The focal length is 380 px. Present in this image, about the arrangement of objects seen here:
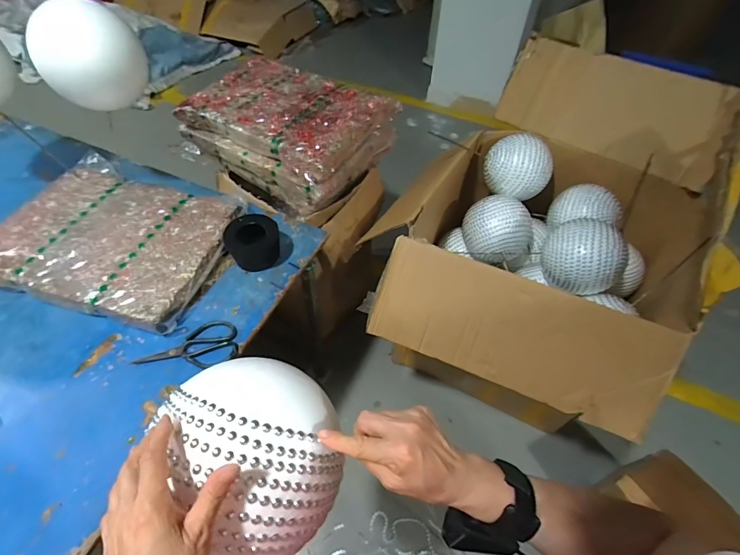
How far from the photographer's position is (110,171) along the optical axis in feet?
3.36

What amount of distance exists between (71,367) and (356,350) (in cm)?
95.9

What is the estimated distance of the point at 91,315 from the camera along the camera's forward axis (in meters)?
0.78

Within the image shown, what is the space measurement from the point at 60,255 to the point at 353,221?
72.4 cm

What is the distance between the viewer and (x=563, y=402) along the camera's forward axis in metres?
0.88

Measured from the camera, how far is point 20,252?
0.83 metres

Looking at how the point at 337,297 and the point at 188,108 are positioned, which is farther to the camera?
the point at 337,297

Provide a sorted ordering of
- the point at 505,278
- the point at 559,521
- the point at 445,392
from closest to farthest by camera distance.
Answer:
the point at 559,521, the point at 505,278, the point at 445,392

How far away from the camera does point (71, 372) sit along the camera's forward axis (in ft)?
2.33

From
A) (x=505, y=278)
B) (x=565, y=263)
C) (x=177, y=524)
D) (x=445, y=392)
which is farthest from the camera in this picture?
(x=445, y=392)

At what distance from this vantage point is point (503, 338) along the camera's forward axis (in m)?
0.91

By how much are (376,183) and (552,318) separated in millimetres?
654

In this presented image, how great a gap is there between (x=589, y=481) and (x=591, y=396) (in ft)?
2.69

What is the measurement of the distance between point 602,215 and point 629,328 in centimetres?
47.9

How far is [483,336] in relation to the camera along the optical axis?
0.92m

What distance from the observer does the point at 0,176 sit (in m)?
1.09

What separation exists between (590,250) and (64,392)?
1.19m

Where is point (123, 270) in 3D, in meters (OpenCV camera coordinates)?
(-0.519, -0.016, 0.797)

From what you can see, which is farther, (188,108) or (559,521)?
(188,108)

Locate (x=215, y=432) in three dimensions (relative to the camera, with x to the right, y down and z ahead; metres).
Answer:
(-0.129, 0.129, 0.316)

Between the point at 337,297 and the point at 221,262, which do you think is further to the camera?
the point at 337,297

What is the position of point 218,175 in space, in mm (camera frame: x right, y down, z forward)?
(-468, -315, 1170)

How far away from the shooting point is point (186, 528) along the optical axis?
26.3cm
